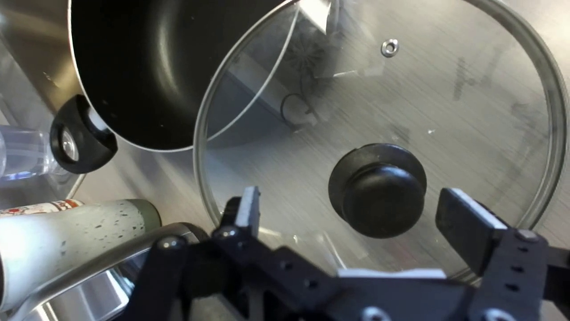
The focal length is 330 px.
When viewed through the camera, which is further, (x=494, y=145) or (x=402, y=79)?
(x=402, y=79)

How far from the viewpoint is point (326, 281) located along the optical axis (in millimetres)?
85

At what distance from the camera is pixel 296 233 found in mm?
343

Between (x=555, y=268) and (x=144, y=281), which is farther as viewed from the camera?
(x=555, y=268)

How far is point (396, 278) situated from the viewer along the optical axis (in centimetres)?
9.6

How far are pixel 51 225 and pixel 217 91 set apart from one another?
227mm

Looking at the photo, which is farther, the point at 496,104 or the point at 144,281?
the point at 496,104

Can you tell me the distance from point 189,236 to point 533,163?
1.040 ft

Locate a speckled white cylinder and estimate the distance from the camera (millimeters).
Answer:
(80,241), 320 millimeters

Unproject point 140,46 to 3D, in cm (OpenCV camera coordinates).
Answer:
(-16.6, -13.2, 37.7)

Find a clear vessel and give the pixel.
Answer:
(26, 152)

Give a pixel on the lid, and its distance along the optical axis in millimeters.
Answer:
(463, 120), 265 millimeters

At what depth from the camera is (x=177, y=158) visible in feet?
1.330

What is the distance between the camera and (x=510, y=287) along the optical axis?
0.273 feet

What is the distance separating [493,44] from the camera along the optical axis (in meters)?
0.252

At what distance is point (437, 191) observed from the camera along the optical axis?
278 mm

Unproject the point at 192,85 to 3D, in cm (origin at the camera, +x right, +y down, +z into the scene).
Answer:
(-10.8, -8.8, 38.1)

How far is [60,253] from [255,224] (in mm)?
264

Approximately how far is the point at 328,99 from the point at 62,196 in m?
0.451

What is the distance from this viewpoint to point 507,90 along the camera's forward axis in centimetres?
25.0
